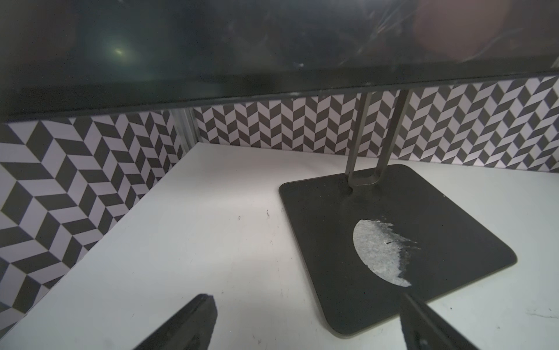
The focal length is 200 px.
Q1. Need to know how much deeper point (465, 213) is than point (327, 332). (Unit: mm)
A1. 112 mm

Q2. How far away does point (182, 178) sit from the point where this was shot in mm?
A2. 348 mm

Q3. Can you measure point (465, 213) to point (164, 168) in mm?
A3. 509 mm

